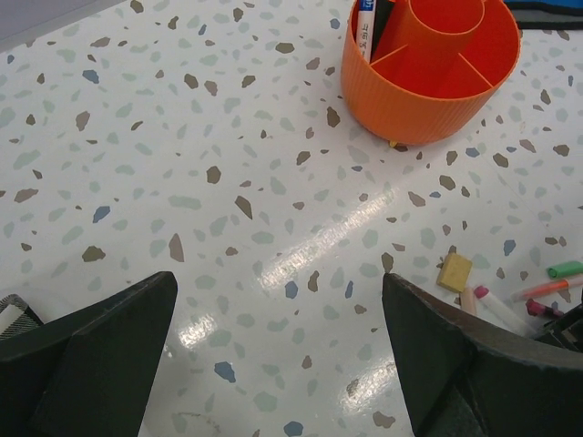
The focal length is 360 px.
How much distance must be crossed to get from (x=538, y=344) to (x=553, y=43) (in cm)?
51.4

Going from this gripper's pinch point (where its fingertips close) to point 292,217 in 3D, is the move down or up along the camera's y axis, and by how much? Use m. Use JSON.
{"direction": "up", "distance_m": 0.029}

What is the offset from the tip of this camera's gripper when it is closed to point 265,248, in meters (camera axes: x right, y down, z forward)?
(-0.022, 0.001, 0.185)

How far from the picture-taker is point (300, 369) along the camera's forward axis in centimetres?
30.5

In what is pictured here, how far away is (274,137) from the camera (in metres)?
0.37

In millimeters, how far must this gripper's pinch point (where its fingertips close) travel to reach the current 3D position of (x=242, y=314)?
181

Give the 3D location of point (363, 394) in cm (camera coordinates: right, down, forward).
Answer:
(5.7, 14.9, 30.4)

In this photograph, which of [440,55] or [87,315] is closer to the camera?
[87,315]

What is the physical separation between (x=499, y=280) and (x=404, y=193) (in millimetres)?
125

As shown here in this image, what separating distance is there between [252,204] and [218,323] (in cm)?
11.4

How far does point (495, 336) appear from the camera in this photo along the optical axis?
82mm

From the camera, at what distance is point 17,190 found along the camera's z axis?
0.33m

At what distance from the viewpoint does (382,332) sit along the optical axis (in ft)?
1.05

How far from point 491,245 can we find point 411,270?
0.296ft

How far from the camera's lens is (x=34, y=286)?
0.30 m

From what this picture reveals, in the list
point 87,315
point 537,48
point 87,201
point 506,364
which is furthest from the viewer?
point 537,48

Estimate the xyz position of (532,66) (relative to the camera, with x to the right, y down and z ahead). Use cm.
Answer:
(28.5, -18.9, 42.6)

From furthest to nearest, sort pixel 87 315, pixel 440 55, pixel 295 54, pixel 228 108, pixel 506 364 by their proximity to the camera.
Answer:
pixel 295 54, pixel 228 108, pixel 440 55, pixel 87 315, pixel 506 364

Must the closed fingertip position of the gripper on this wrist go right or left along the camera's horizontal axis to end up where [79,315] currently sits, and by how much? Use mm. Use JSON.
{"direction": "left", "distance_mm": 51}

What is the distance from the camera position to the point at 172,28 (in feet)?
1.30

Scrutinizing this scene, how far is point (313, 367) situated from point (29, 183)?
313 mm

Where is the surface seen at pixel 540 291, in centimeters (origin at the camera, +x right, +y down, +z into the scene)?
(23.6, 6.8, 34.1)

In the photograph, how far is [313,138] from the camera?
0.37m

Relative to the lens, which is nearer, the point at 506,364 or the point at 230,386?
the point at 506,364

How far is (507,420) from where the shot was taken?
0.06m

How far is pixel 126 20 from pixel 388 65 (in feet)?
0.98

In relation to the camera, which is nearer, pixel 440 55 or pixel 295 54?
pixel 440 55
